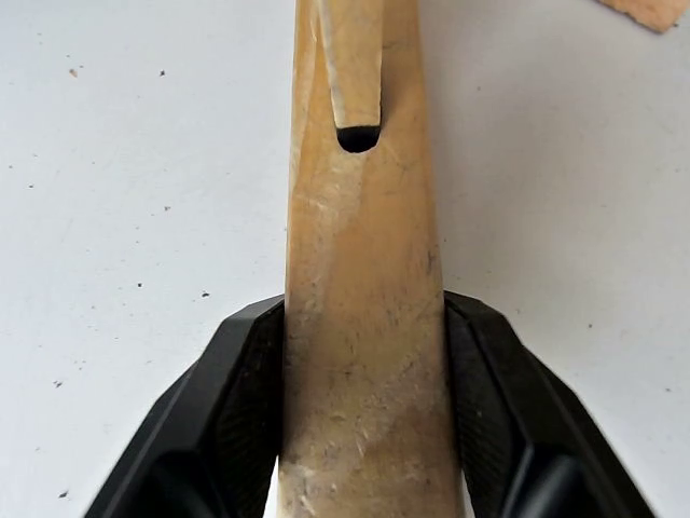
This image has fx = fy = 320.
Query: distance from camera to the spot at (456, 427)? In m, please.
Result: 0.073 m.
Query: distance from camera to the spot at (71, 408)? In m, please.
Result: 0.099 m.
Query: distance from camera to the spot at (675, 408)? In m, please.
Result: 0.091 m.
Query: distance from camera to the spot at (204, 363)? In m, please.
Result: 0.061 m.
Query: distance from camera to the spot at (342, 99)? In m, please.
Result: 0.079 m.
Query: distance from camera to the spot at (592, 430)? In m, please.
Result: 0.055 m.
